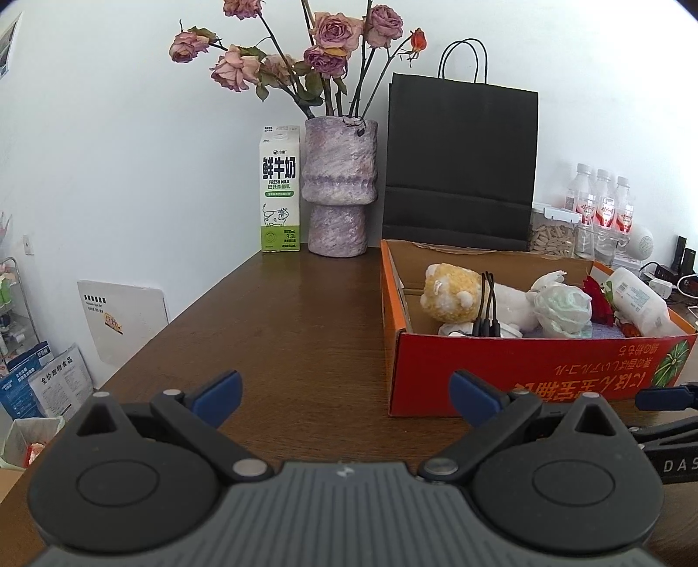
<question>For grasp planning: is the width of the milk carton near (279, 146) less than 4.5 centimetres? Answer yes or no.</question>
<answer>no</answer>
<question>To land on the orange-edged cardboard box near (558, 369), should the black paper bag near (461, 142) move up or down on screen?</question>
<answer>down</answer>
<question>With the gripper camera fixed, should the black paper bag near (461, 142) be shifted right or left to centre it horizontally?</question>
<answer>left</answer>
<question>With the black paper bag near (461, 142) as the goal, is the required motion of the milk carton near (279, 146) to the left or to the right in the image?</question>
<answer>right</answer>
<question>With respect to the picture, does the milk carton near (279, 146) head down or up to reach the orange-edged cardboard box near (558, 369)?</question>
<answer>down</answer>
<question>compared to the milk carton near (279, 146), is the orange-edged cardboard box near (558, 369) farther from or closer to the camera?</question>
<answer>closer</answer>
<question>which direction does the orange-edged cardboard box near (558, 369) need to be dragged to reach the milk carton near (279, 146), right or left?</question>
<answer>left</answer>
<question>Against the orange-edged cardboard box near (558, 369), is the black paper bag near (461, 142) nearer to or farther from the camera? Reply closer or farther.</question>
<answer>farther</answer>
